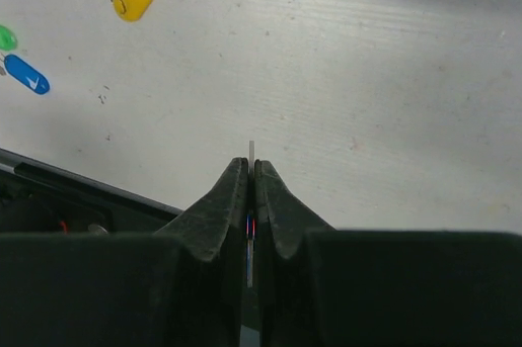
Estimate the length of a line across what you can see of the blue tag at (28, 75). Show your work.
Real size ~ 4.8 cm
Edge pixels: (5, 58), (48, 91)
Size in pixels = sqrt((48 - 5)**2 + (91 - 58)**2) = 54 px
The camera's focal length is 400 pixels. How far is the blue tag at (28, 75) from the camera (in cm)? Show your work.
Depth = focal length * real size / size in pixels = 400 * 4.8 / 54 = 35.6 cm
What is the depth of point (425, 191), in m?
0.271
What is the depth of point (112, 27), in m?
0.298
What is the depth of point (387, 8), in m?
0.218
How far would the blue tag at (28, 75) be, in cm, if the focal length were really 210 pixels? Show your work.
Depth = focal length * real size / size in pixels = 210 * 4.8 / 54 = 18.7 cm
